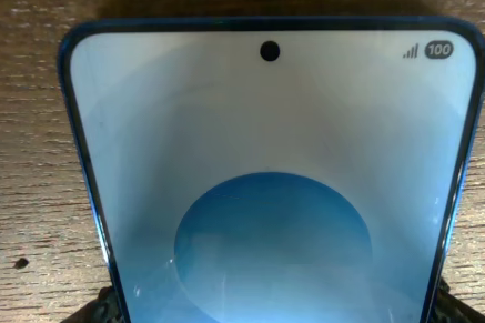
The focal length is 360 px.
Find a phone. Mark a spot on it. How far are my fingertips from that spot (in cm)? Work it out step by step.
Where the fingertips would meet: at (274, 308), depth ≈ 9.5 cm
Phone: at (273, 130), depth ≈ 6.6 cm
Forward = object depth − fingertip depth = 6.6 − 9.5 = -2.9 cm
Right of the fingertips ≈ 0.0 cm
Down from the fingertips ≈ -4.3 cm
Distance = √(forward² + right² + down²) = √((-2.9)² + 0.0² + (-4.3)²) = 5.2 cm
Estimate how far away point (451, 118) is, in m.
0.06
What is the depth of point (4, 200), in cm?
8.4
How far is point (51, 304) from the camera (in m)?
0.10
